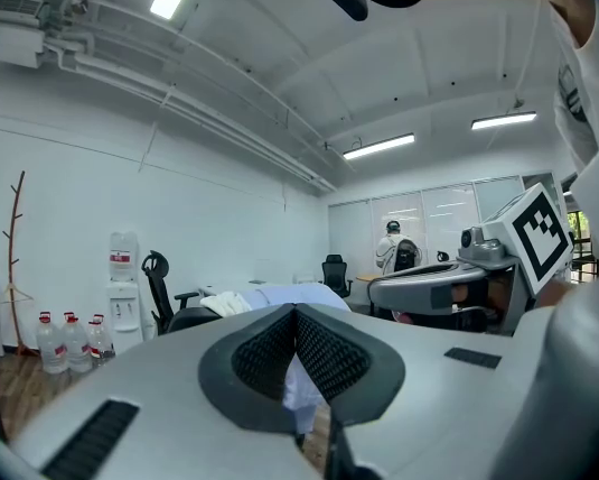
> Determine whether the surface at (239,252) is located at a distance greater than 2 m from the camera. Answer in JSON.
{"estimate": true}
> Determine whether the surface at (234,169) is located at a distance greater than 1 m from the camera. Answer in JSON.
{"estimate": true}
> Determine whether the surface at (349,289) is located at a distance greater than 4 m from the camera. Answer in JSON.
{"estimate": false}
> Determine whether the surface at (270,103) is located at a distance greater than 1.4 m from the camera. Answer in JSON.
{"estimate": true}
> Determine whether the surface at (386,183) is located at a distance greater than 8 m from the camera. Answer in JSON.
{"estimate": false}
